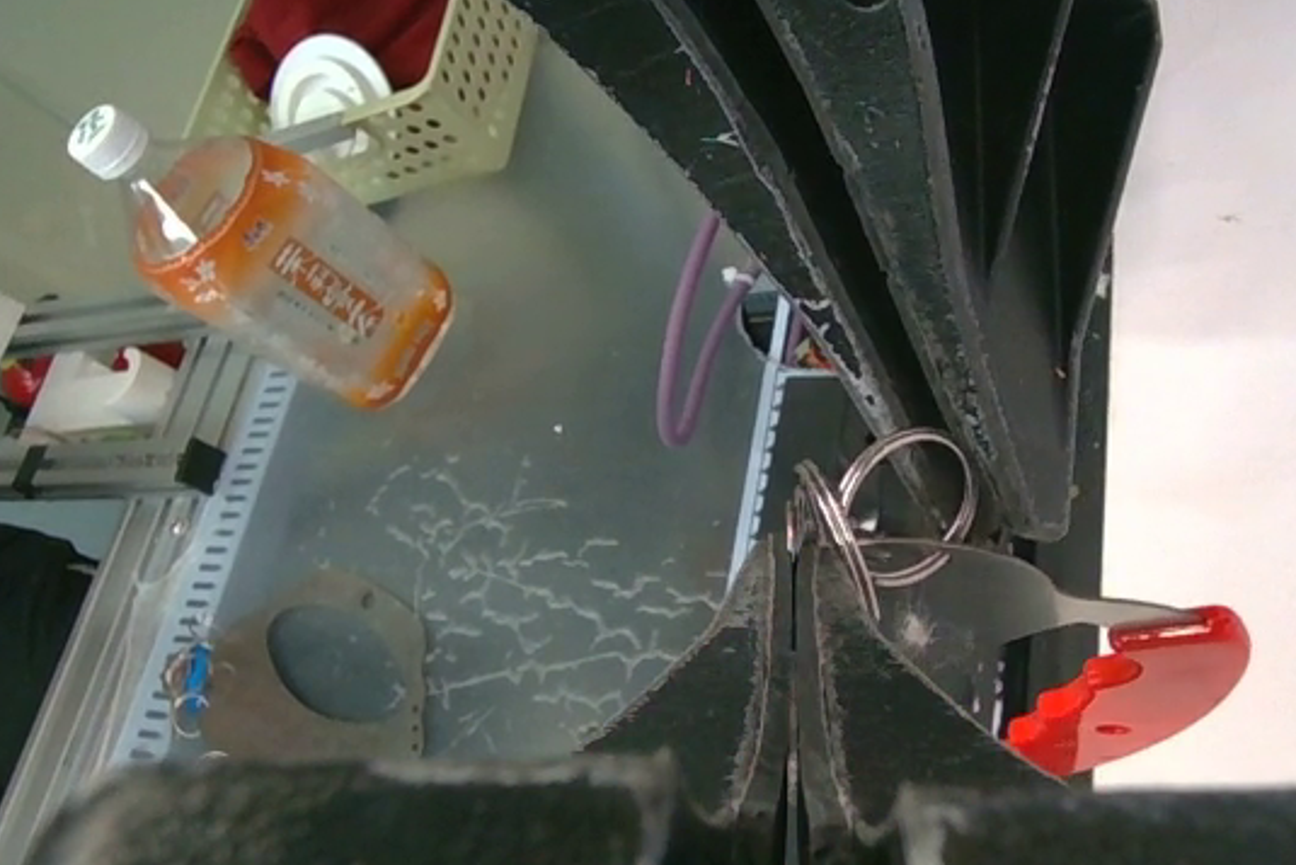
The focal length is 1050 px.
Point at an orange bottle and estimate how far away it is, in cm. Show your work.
Position in the image: (265, 250)
Opposite edges: (207, 320), (301, 159)
Span in the image = √((301 - 207)² + (320 - 159)²) = 186 px
True span ≈ 9.2 cm
Distance = focal length × true span / span in the image = 1050 × 9.2 / 186 = 51.9 cm
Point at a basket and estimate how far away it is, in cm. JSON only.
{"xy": [444, 124], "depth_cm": 62.4}
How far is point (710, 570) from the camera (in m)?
0.483
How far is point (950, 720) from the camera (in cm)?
8.6
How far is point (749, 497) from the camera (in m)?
0.491
